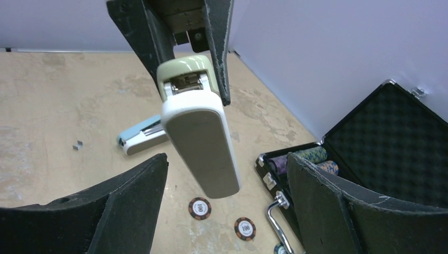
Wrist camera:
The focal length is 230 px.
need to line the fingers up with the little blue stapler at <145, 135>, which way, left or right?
left
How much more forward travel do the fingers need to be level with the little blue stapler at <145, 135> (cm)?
20.0
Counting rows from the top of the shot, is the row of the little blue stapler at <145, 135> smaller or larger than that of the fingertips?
smaller
